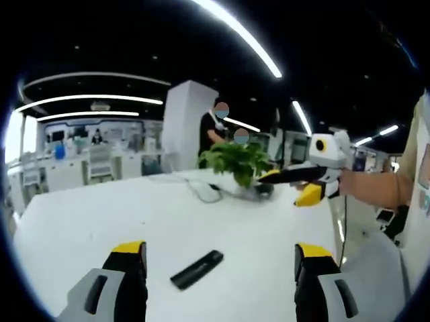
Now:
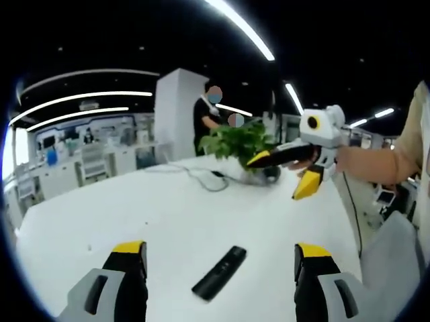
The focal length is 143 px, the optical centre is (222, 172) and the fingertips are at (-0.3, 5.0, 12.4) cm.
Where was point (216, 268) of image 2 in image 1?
[194, 265]
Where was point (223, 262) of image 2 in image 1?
[201, 262]
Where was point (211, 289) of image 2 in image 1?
[188, 281]
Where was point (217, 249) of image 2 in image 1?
[199, 251]
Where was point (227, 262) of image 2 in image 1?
[205, 263]
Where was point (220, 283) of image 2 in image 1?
[196, 277]
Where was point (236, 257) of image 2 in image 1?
[213, 259]
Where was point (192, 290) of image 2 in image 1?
[171, 279]
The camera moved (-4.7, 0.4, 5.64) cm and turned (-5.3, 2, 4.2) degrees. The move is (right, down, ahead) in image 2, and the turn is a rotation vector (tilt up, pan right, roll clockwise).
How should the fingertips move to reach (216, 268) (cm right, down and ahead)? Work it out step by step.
Match in image 1: (194, 265)
Lens distortion: too large to triangulate
Depth by eye ≈ 23.8 cm
Right of the camera ≈ -1.1 cm
Down from the camera ≈ 19.1 cm
From the fingertips = (right, down, depth) - fingertips = (-1.1, 19.1, 23.8) - (-0.3, 5.0, 12.4) = (-0.8, 14.1, 11.4) cm
Between the fingers? no
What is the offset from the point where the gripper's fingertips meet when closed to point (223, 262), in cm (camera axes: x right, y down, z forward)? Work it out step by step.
Match in image 1: (201, 262)
Lens distortion: too large to triangulate
Depth by eye ≈ 25.4 cm
Right of the camera ≈ 0.3 cm
Down from the camera ≈ 18.7 cm
From the fingertips = (right, down, depth) - fingertips = (0.3, 18.7, 25.4) - (-0.3, 5.0, 12.4) = (0.6, 13.7, 13.0) cm
Between the fingers? no
